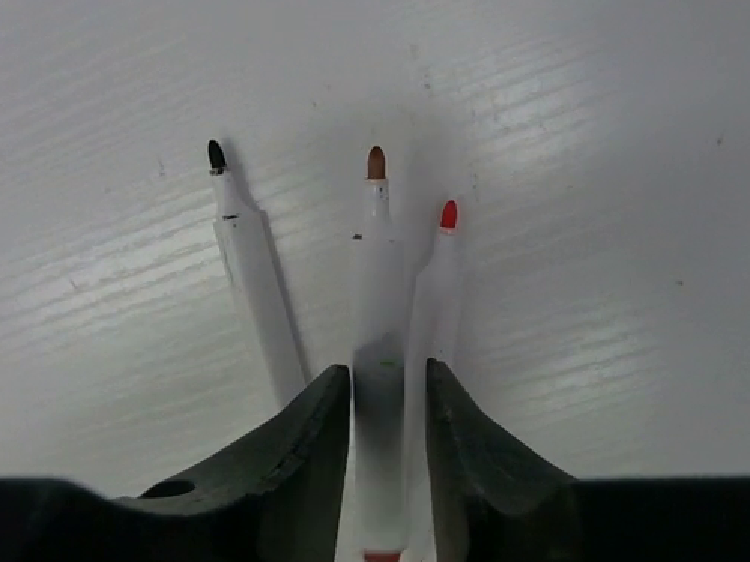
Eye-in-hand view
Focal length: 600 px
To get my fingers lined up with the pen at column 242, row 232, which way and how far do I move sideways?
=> 0.039 m left.
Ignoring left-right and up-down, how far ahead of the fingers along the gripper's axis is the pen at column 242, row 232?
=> 0.036 m.
